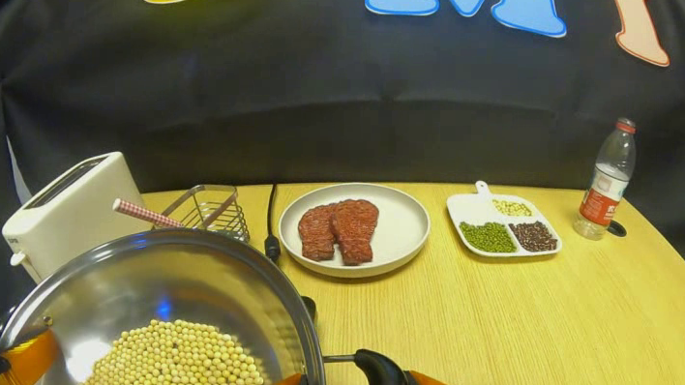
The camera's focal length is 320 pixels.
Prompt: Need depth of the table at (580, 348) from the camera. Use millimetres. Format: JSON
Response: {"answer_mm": 223}

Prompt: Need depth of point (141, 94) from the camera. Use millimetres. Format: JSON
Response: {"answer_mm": 507}

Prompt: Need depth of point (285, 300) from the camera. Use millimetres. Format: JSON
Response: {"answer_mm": 160}

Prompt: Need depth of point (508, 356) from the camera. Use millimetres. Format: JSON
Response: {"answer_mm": 237}

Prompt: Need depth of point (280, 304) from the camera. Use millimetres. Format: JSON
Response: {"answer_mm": 163}

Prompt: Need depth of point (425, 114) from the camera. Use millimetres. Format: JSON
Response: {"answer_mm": 509}

